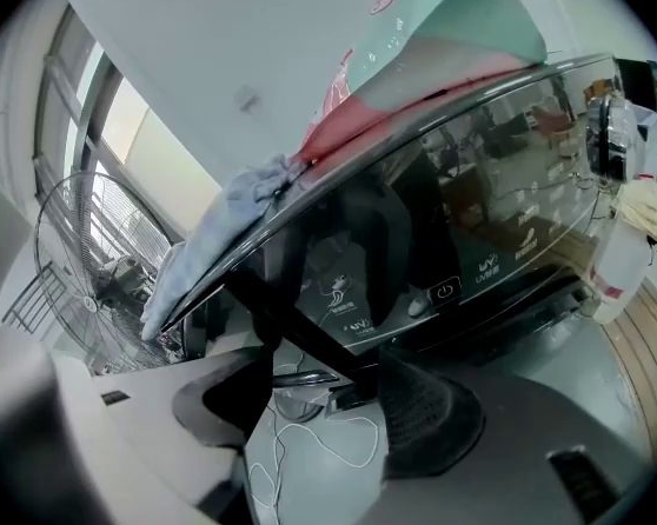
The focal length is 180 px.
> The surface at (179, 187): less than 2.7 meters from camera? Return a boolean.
True
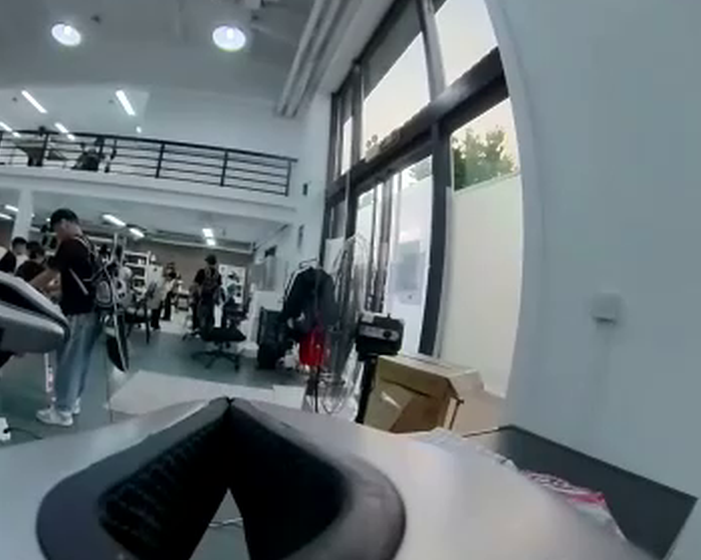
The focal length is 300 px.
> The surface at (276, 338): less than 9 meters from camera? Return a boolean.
True
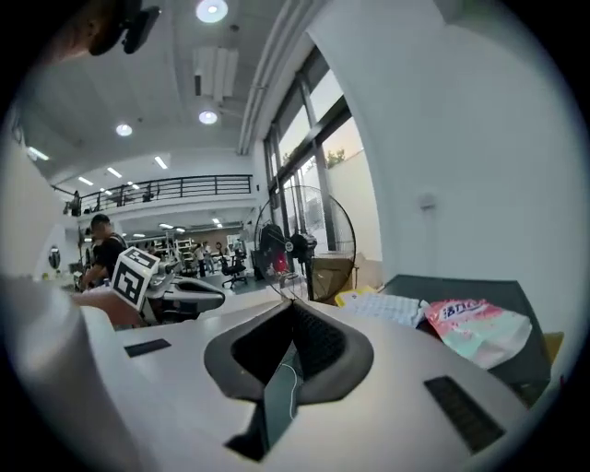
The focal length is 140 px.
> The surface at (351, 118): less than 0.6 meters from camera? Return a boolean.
False
